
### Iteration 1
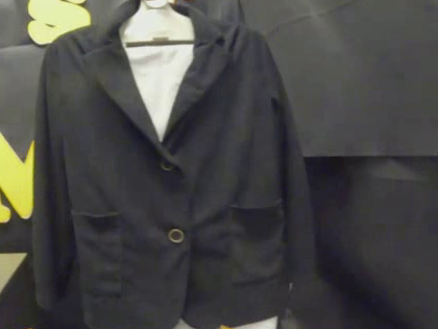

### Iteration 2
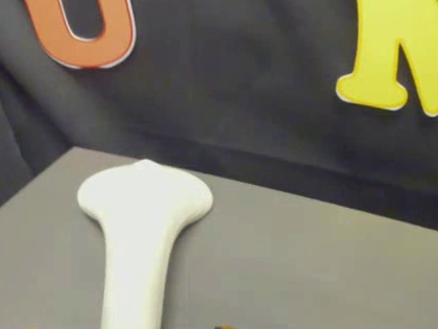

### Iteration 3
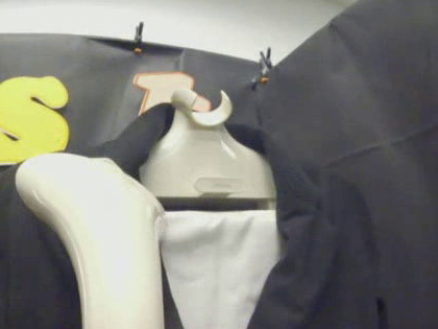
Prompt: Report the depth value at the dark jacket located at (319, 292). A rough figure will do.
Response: Approximately 25cm.

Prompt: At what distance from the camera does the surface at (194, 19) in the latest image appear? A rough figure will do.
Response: Approximately 109cm.

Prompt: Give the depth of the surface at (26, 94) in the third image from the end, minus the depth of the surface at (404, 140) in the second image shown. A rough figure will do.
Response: 30cm.

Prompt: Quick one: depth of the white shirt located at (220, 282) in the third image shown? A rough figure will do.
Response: Approximately 25cm.

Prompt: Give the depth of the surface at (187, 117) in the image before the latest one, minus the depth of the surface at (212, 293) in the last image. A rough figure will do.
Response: 42cm.

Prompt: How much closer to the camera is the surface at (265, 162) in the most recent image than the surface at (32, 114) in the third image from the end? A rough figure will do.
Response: 49cm.

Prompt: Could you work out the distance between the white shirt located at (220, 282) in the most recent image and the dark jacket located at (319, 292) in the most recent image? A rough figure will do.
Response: Approximately 8cm.

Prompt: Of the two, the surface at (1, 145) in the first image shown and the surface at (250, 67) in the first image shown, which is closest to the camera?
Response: The surface at (250, 67) in the first image shown.

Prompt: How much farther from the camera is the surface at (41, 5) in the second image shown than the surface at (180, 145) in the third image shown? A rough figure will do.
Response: 25cm.

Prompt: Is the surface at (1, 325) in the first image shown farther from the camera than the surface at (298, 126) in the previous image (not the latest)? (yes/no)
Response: No.

